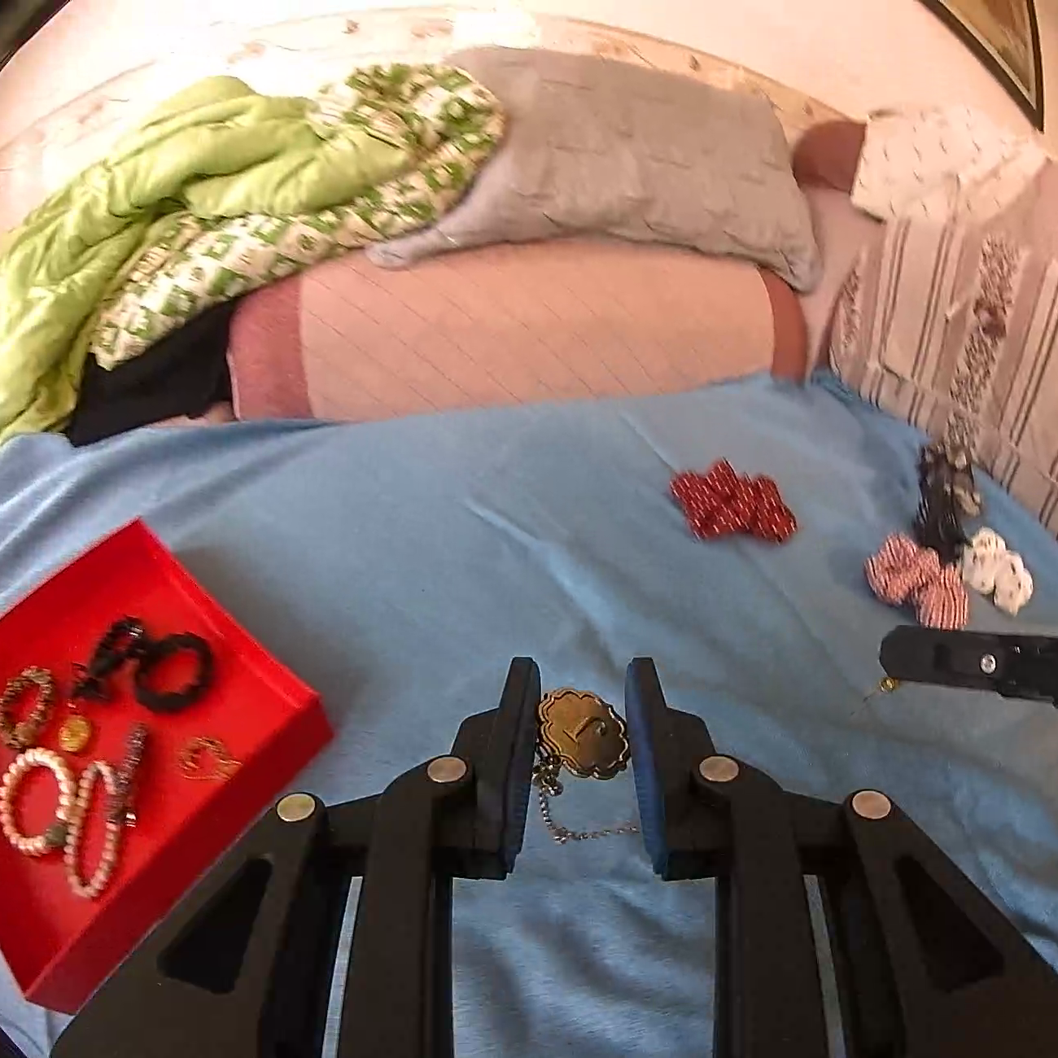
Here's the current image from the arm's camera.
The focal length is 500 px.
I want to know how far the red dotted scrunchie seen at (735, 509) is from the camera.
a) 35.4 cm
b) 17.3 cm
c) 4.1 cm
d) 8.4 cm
a
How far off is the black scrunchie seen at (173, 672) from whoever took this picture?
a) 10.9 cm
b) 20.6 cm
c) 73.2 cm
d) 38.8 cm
b
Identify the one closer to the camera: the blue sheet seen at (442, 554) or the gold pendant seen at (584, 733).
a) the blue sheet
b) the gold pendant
b
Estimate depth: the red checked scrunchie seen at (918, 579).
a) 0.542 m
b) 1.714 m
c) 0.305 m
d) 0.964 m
c
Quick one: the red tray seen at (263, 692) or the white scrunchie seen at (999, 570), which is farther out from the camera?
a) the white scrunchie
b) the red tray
a
